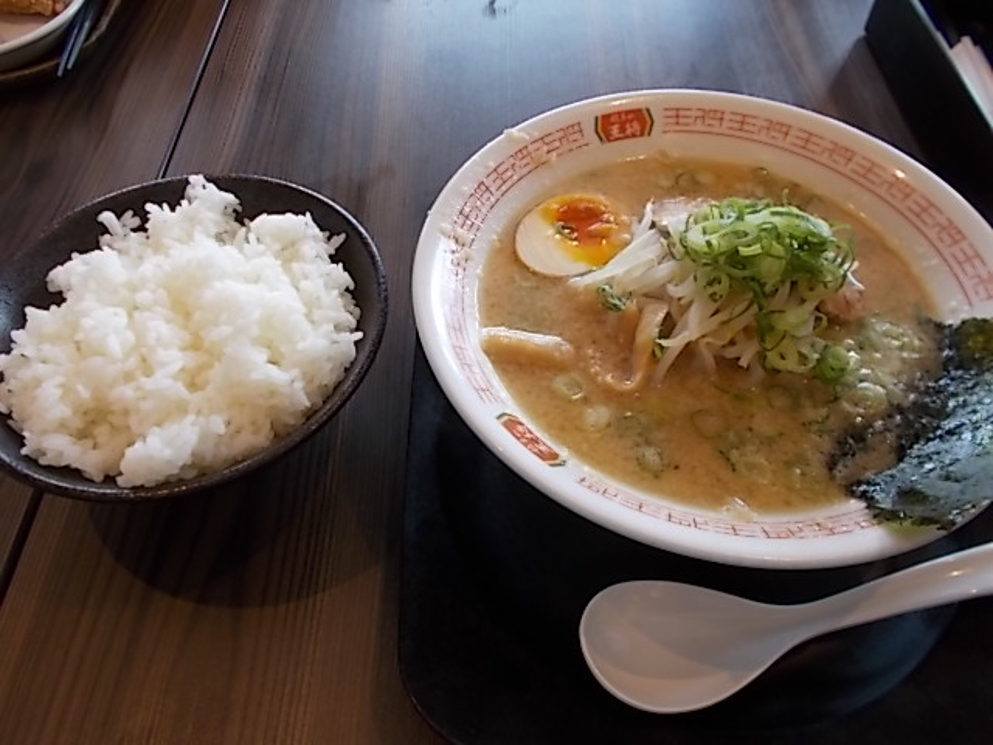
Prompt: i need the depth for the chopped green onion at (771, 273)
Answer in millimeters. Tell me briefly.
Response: That's 458 millimetres.

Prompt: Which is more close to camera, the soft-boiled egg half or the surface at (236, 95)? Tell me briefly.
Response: It's the soft-boiled egg half.

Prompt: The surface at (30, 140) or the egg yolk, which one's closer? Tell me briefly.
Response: The egg yolk is in front.

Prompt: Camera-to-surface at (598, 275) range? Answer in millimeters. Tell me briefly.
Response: It's 489 millimetres away.

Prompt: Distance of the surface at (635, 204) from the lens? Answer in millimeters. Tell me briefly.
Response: Maybe 519 millimetres.

